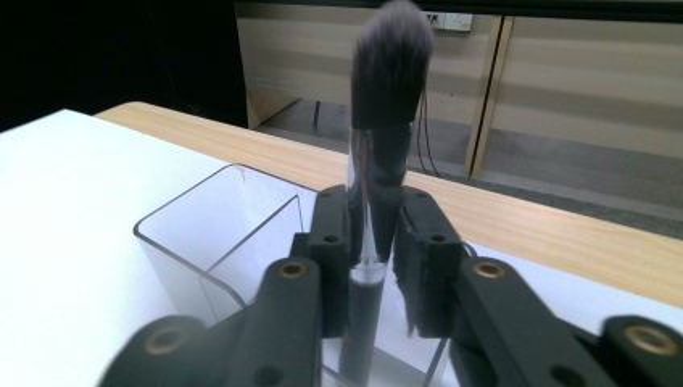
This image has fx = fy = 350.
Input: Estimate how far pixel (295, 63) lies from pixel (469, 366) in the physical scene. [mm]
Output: Around 1605 millimeters.
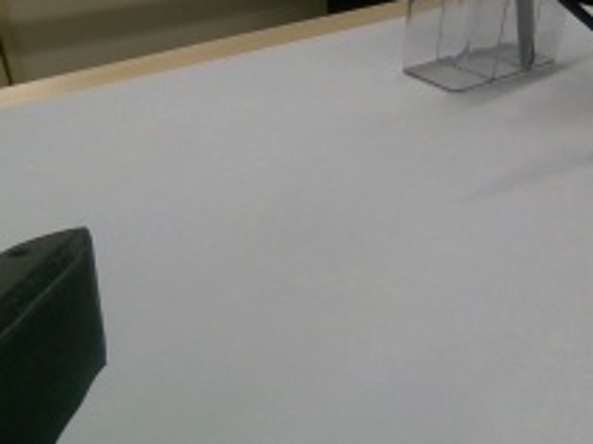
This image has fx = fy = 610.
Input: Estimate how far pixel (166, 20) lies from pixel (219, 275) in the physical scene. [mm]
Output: Around 1523 millimeters.
